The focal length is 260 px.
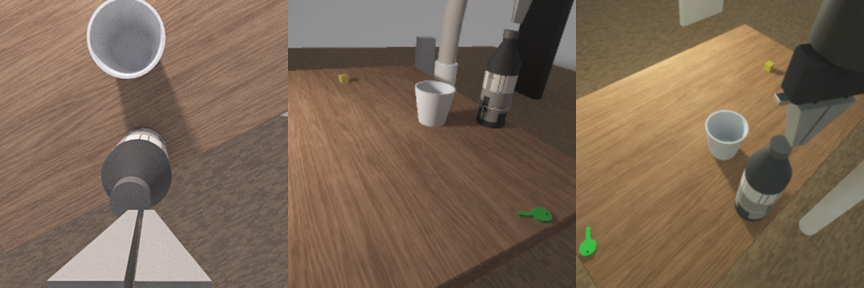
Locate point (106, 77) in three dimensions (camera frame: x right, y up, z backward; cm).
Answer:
(-5.3, 9.5, -36.6)

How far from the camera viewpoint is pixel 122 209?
0.611 ft

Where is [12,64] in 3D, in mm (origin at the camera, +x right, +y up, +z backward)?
(-185, 112, -369)

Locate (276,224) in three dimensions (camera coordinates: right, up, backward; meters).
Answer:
(0.619, -0.377, -1.171)

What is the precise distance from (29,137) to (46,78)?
91 mm

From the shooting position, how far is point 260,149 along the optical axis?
111.5 centimetres

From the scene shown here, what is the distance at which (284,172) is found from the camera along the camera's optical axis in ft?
3.699

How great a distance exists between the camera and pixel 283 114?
874 mm

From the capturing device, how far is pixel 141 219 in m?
1.198

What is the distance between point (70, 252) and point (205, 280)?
129.7cm

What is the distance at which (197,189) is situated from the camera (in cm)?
116.0

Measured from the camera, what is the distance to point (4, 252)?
125.9 cm

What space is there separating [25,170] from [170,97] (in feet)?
0.799

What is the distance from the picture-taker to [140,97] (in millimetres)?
368

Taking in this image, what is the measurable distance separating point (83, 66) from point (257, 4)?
0.253 meters

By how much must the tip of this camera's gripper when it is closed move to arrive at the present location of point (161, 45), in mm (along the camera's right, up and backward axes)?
(21, 160, -108)

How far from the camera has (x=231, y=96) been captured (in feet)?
1.187

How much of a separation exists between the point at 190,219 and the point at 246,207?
266mm

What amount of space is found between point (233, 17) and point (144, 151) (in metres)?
0.245
